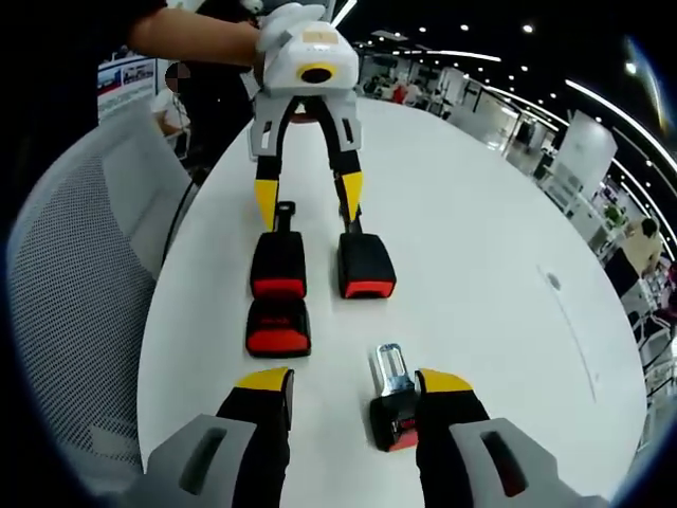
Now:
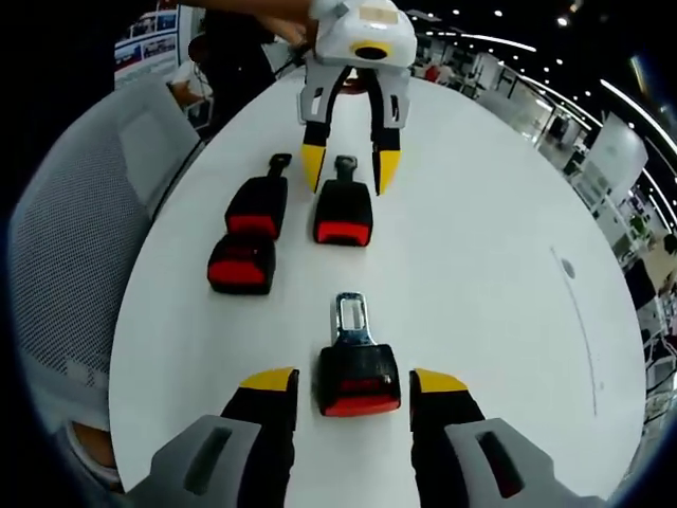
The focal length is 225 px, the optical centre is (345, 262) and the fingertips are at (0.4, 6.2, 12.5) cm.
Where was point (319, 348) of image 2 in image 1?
[367, 400]
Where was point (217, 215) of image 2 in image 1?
[233, 273]
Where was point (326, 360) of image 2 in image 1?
[375, 409]
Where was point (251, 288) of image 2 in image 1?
[294, 353]
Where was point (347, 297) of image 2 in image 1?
[385, 348]
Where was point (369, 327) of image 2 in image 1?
[408, 371]
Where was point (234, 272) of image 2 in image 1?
[276, 340]
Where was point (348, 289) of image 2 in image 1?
[384, 340]
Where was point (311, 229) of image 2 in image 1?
[336, 285]
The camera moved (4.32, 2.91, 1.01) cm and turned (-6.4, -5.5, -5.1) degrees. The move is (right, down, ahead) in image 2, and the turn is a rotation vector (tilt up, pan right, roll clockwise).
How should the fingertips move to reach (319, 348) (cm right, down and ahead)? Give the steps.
Same point in image 1: (367, 400)
Lens distortion: noticeable, but triangulation still works here
With the camera's turn undone = (367, 400) rotated by (6.4, 5.5, 5.1) degrees = (376, 371)
Parallax in x = 376 - 319 = 57 px
Pixels from centre = 376 - 345 = 31 px
Depth = (focal length * move right - pixels from centre * move ahead) / parallax = (225 * 4.32 - 31 * 1.01) / 57 = (972 - 31.31) / 57 = 940.69 / 57 = 16.5 cm
Right of the camera: about -2.0 cm
Down from the camera: about 6.7 cm
Offset = (right, down, depth) - fingertips = (-2.0, 6.7, 16.5) - (0.4, 6.2, 12.5) = (-2.4, 0.5, 4.0) cm
Would closing now pinch that exact spot? no
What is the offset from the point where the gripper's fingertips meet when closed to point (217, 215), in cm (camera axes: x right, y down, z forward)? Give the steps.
Same point in image 1: (233, 273)
Lens distortion: too large to triangulate
Depth by eye: about 21.7 cm
Right of the camera: about -14.2 cm
Down from the camera: about -5.3 cm
Offset = (right, down, depth) - fingertips = (-14.2, -5.3, 21.7) - (0.4, 6.2, 12.5) = (-14.6, -11.5, 9.2) cm
Would closing now pinch that exact spot? no
